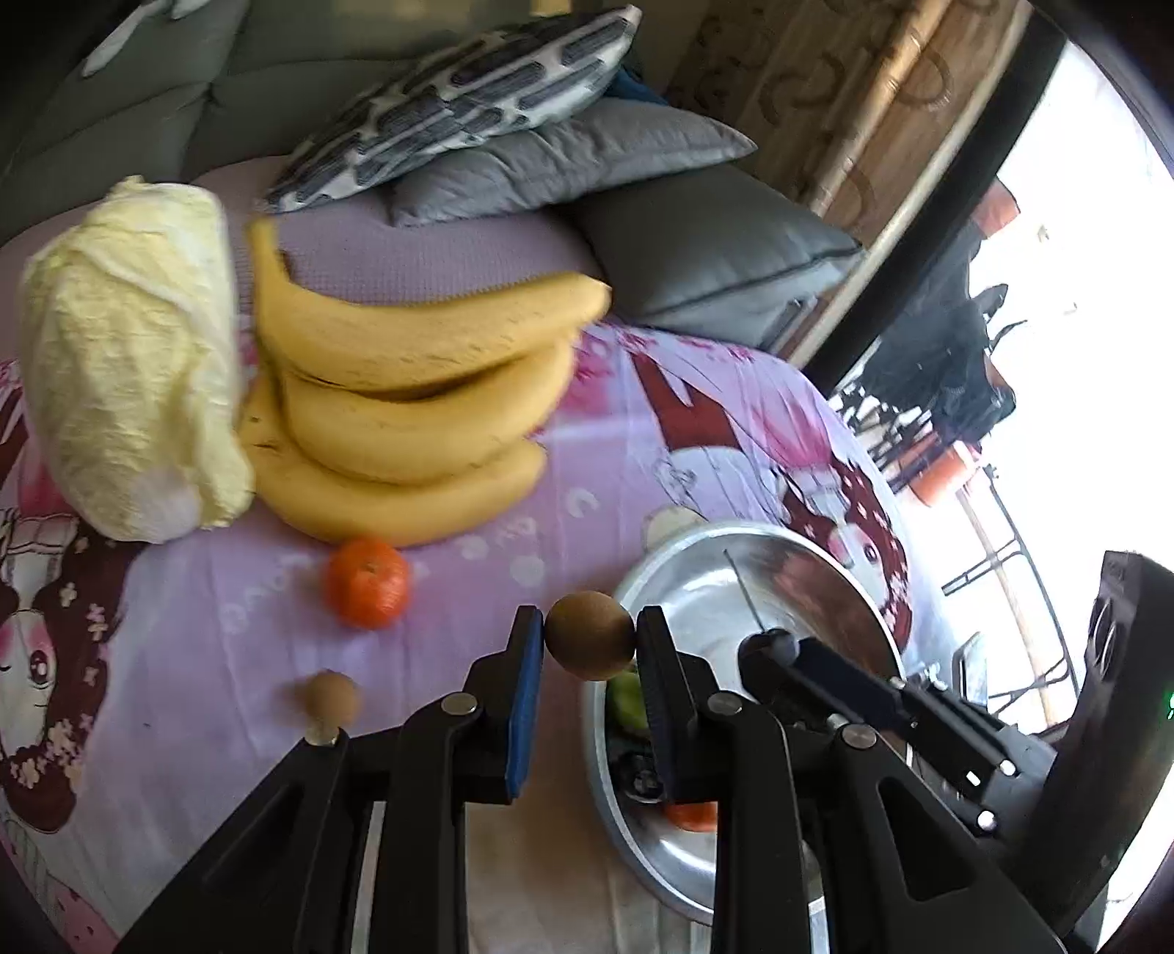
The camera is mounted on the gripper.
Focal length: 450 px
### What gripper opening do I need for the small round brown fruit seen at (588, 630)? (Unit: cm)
It's about 2.7cm across.

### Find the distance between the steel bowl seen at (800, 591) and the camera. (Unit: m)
0.275m, roughly.

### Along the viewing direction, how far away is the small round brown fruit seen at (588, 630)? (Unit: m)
Approximately 0.118m.

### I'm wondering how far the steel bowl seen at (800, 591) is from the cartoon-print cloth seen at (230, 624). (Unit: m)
About 0.331m.

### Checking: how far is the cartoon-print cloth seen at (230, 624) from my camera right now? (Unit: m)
Approximately 0.154m.

